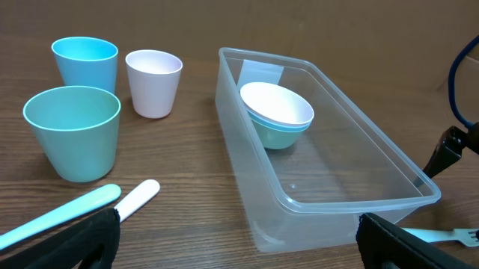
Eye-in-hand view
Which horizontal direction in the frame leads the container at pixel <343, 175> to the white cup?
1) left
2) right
1) left
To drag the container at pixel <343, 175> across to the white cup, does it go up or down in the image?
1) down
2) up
2) up
